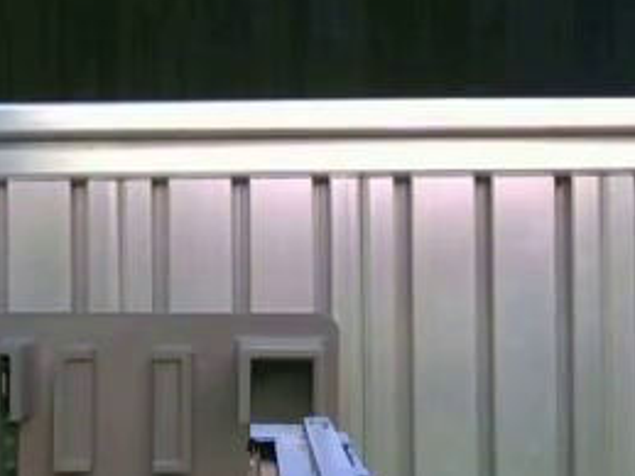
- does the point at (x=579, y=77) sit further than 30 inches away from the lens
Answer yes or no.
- Yes
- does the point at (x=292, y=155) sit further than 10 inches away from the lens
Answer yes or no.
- Yes
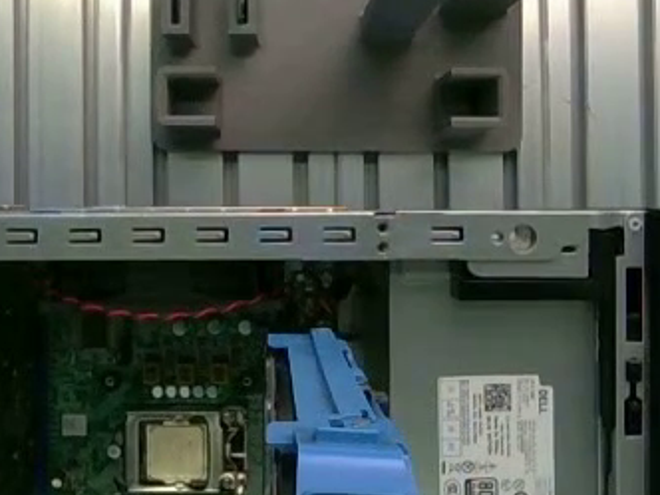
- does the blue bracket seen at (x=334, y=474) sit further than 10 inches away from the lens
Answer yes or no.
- No
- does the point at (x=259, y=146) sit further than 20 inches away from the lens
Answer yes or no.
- No
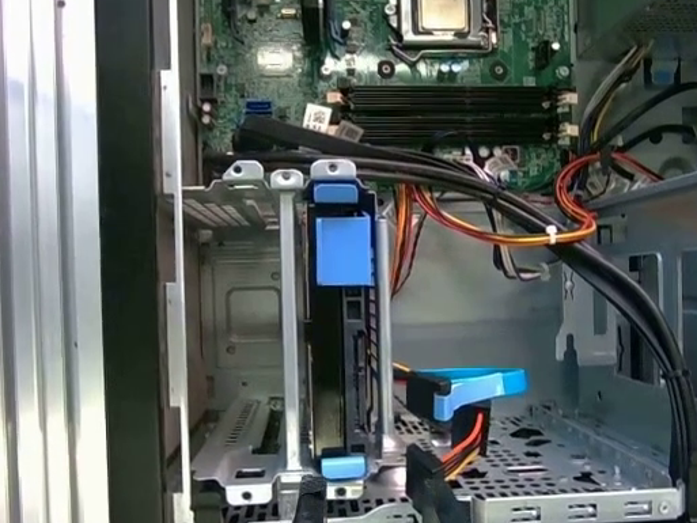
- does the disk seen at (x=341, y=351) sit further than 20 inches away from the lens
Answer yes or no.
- No
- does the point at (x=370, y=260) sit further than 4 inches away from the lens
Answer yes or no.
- Yes
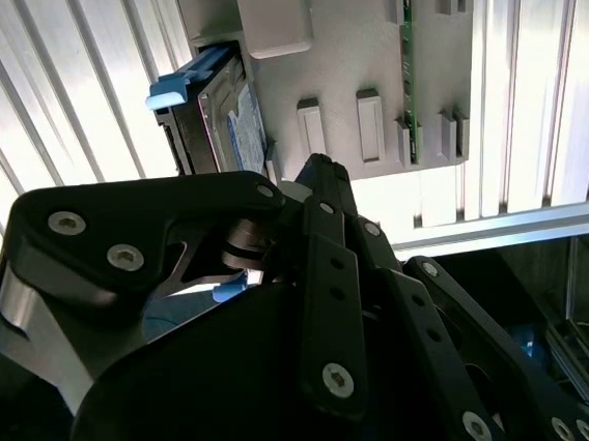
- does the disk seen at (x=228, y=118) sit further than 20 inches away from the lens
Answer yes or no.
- No
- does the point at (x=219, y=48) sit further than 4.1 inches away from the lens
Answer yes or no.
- Yes
